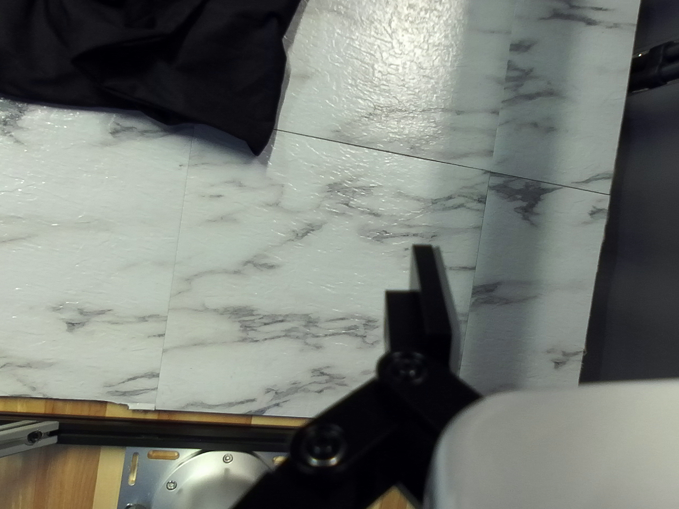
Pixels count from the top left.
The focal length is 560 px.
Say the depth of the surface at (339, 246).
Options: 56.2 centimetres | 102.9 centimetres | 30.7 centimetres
56.2 centimetres
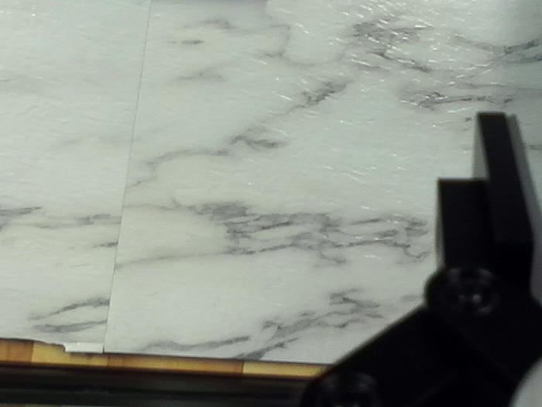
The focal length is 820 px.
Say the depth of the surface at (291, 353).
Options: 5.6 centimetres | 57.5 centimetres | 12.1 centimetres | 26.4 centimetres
57.5 centimetres
